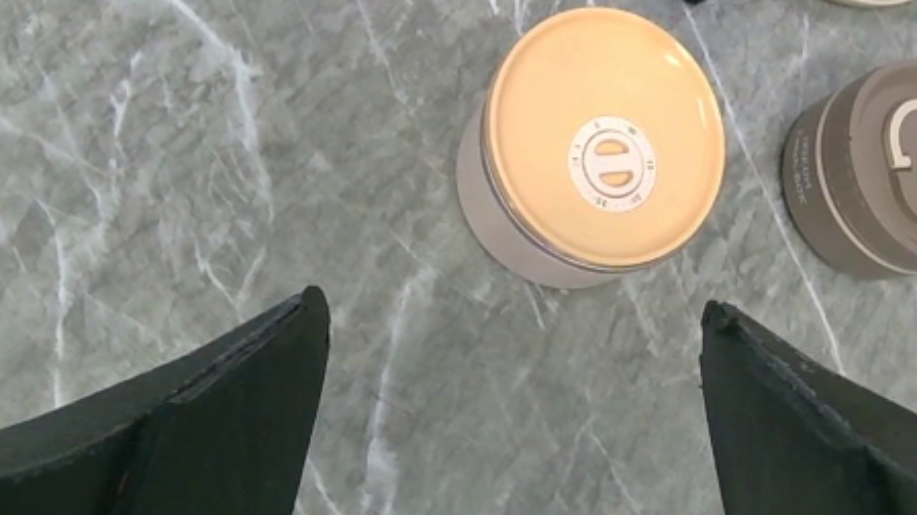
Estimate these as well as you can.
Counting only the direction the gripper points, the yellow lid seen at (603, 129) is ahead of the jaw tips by 176 mm.
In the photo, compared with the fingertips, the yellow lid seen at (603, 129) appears higher.
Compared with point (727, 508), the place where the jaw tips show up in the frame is higher.
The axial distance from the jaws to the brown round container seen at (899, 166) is 209 mm.
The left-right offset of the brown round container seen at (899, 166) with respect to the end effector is 189 mm to the right.
